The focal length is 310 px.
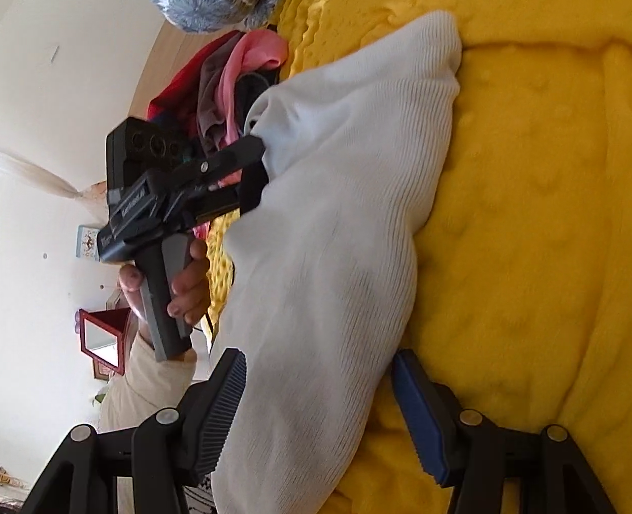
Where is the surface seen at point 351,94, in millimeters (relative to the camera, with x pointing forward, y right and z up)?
(143, 18, 83)

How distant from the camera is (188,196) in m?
0.18

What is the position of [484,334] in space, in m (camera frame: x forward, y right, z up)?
(0.088, 0.055, -0.025)

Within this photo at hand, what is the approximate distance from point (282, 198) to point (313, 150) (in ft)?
0.10

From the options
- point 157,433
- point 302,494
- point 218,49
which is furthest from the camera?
point 218,49

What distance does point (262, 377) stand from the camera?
12.8 centimetres

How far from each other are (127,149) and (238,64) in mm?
192

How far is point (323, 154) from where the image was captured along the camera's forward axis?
14.4cm

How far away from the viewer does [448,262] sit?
0.11 metres

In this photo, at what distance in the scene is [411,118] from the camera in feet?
0.37

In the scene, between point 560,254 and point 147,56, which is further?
point 147,56

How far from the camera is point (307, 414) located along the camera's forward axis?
4.42 inches

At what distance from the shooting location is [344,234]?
0.12m

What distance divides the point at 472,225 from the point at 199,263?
0.602ft

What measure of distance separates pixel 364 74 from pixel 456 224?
95mm

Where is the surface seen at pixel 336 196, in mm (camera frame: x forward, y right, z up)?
(124, 8, 24)

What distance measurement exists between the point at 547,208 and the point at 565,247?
1.4 cm

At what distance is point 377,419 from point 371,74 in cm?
16.2

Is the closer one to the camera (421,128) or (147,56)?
(421,128)

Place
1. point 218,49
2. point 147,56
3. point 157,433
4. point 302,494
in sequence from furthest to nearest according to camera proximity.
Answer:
point 147,56 > point 218,49 > point 302,494 > point 157,433

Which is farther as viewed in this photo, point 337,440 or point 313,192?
point 313,192

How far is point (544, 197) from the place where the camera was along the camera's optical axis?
77 millimetres

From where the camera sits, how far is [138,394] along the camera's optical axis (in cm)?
24.2
